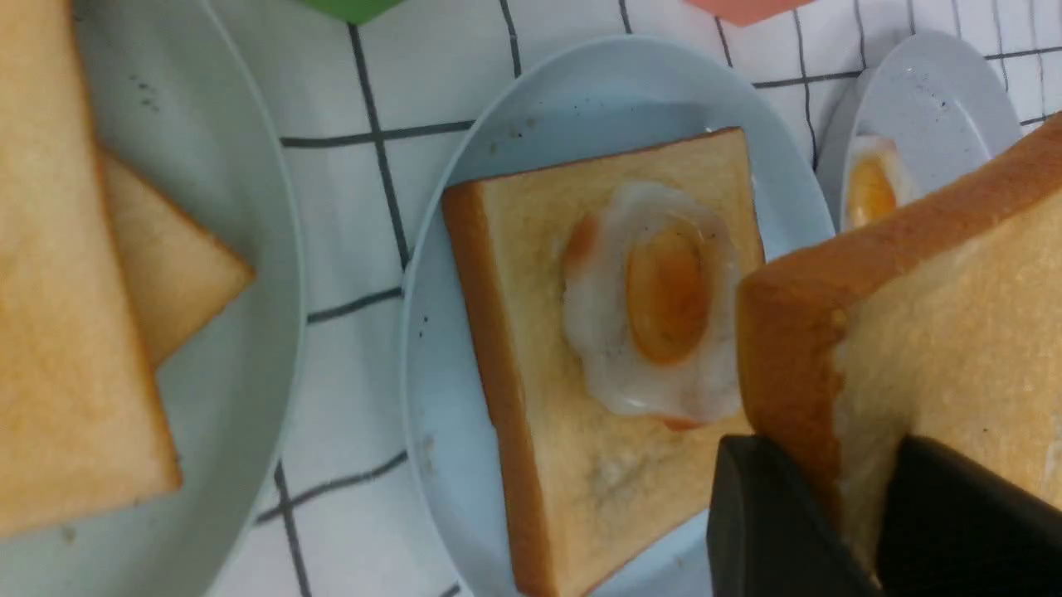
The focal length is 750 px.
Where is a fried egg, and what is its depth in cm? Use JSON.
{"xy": [655, 308], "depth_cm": 22.3}
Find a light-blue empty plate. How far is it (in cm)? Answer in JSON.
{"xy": [582, 100], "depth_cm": 23.4}
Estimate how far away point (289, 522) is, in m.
0.180
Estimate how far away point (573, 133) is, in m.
0.235
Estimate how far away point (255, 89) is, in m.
0.164
